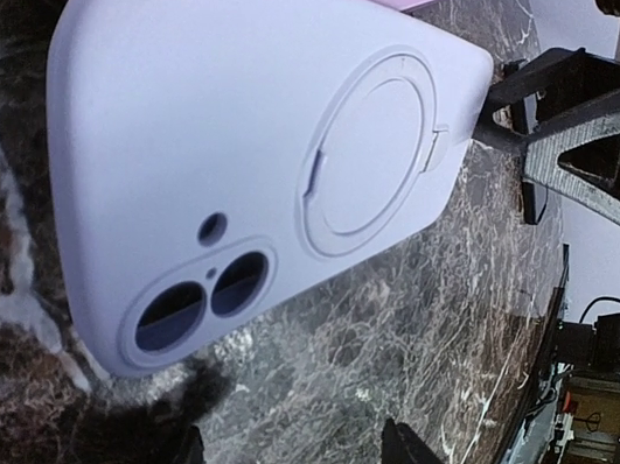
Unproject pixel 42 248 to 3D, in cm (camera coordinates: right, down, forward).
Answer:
(-5.3, 0.3, 6.7)

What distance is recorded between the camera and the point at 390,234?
129 mm

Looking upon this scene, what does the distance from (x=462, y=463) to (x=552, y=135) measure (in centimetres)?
26.4

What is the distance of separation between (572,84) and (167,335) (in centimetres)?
21.0

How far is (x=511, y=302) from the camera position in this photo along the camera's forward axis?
31.8 centimetres

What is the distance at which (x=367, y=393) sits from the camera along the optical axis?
154 mm

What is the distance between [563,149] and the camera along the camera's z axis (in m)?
0.126

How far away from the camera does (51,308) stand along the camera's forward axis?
0.069 metres

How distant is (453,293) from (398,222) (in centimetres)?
10.4

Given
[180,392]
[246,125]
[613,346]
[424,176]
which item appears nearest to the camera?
[246,125]

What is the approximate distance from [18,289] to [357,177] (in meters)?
0.079

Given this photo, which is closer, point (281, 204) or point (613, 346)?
point (281, 204)

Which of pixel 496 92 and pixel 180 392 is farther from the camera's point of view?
pixel 496 92

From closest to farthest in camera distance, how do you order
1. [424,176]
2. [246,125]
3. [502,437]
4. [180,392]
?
[246,125], [180,392], [424,176], [502,437]

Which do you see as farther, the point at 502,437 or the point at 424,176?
the point at 502,437

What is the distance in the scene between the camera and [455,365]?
0.225 metres

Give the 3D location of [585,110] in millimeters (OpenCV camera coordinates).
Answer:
(106, -46, 124)

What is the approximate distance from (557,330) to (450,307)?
1.380 ft

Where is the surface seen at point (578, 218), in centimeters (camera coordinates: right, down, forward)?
(48.5, -2.4, 61.3)

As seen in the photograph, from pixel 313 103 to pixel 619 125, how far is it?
0.127 metres

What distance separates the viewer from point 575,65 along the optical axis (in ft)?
0.528

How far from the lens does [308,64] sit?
65 millimetres

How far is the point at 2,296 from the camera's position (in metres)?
0.061
